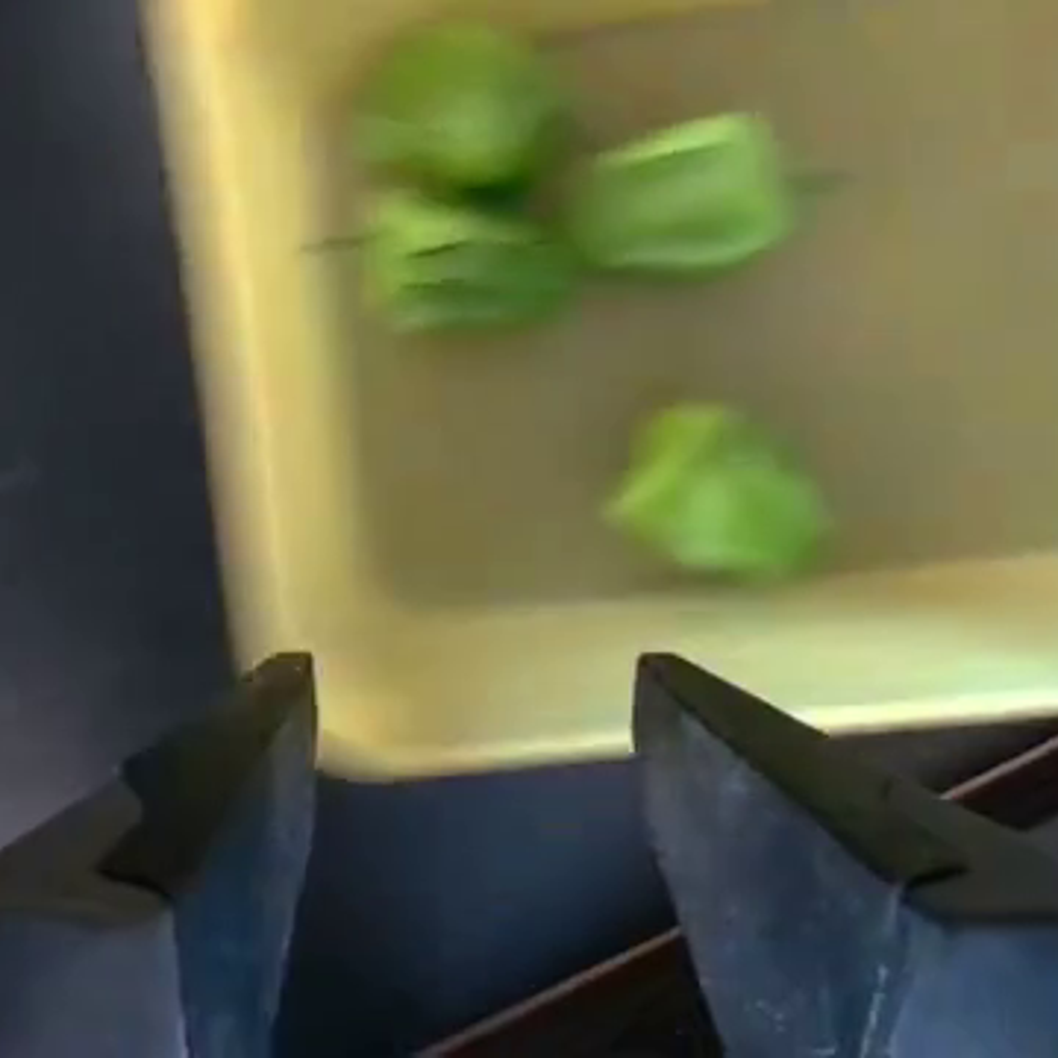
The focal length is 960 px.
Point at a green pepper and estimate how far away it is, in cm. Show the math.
Position in the image: (718, 504)
Opposite edges: (691, 568), (760, 431)
Apparent size = √((760 - 691)² + (568 - 431)²) = 153 px
Real size ≈ 2.7 cm
Distance = focal length × real size / apparent size = 960 × 2.7 / 153 = 16.9 cm
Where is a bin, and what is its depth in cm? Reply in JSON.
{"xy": [1024, 336], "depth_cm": 17.2}
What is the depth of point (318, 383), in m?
0.182
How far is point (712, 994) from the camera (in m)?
0.086
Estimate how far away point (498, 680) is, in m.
0.162
